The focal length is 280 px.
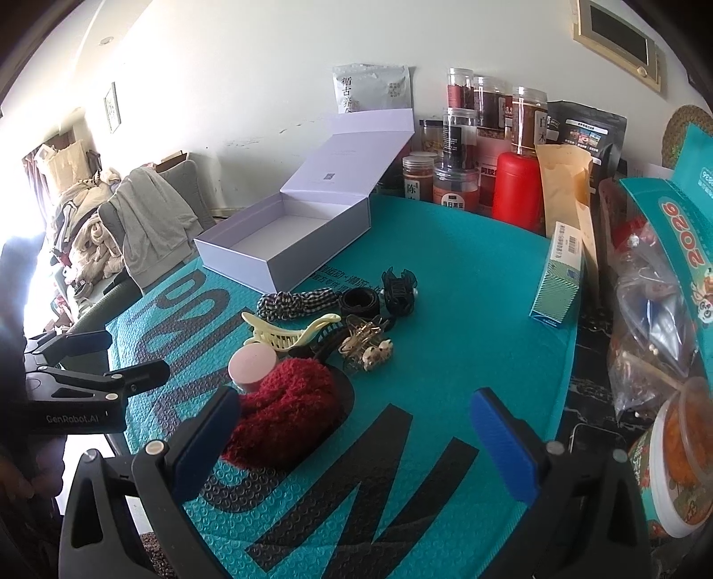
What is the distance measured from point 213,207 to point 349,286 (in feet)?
3.623

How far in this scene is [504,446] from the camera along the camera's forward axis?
0.238 feet

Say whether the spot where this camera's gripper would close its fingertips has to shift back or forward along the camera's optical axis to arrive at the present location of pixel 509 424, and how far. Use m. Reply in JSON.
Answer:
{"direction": "back", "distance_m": 0.054}

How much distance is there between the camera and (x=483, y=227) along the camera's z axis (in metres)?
0.386

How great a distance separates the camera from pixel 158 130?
3.055 ft

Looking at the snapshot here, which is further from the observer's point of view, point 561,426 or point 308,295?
point 308,295

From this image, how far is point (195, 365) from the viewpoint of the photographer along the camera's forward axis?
267 millimetres

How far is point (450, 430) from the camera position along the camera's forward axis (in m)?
0.188

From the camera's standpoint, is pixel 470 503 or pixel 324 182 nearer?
pixel 470 503

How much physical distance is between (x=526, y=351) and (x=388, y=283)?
166 mm

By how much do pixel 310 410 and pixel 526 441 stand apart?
0.442 feet

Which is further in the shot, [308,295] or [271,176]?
[271,176]

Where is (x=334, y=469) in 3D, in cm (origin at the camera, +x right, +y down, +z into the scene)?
(-1.5, 12.0, 17.5)

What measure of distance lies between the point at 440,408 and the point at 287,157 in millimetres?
858

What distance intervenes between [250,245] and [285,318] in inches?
10.05

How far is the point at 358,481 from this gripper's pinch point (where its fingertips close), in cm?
9.6

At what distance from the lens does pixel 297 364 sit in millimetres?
203

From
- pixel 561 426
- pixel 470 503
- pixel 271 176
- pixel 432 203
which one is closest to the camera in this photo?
pixel 470 503

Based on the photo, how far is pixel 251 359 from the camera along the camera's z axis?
0.239 metres

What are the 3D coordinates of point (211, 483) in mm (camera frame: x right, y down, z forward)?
(-116, 144, 165)

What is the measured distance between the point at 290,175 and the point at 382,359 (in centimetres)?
79.1

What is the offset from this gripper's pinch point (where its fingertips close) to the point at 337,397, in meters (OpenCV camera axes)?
(-0.014, 0.031, 0.062)

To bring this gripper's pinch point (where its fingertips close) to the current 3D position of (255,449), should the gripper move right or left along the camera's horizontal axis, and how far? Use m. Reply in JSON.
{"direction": "left", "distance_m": 0.066}

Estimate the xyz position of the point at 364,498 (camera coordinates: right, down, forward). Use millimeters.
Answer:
(7, 133, 156)

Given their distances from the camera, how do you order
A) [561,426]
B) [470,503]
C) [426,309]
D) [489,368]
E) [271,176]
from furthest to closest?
[271,176]
[426,309]
[489,368]
[561,426]
[470,503]

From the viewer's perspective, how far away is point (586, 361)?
0.678 ft

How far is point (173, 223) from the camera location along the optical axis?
2.719ft
